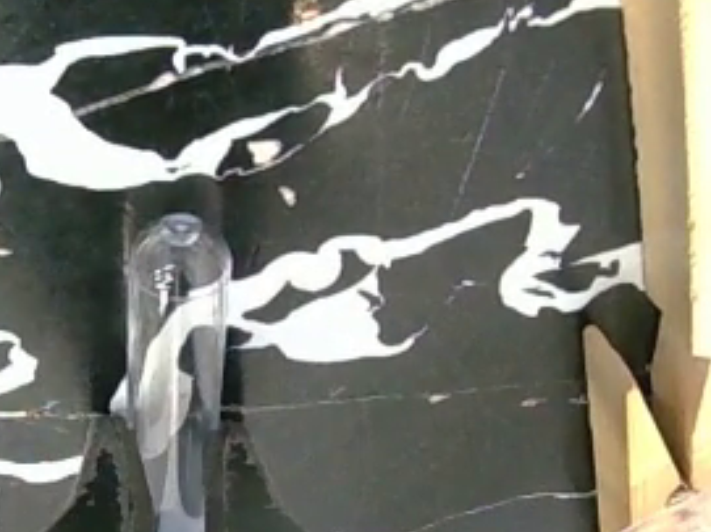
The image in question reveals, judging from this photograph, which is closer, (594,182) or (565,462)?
(594,182)

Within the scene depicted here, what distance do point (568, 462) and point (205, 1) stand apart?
9.7 cm

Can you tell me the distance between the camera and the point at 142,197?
12.1 cm

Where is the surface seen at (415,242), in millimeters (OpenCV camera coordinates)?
(7, -3, 133)

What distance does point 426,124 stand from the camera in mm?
122

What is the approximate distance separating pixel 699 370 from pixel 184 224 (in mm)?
69

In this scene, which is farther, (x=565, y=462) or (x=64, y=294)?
(x=565, y=462)

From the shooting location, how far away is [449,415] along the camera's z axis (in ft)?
0.510

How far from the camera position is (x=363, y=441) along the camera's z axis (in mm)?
155

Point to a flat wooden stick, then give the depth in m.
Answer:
[680, 9], 0.106 m

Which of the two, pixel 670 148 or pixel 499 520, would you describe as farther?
pixel 499 520

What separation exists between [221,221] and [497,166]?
3.4 cm

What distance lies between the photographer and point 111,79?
0.110 meters

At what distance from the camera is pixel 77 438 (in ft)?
0.472

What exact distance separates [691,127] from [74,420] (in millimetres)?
87

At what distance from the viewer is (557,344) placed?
0.150 metres

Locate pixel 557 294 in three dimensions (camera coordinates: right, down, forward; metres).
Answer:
(0.026, 0.004, 0.144)

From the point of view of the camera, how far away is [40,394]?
5.41 inches

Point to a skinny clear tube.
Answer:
(177, 284)
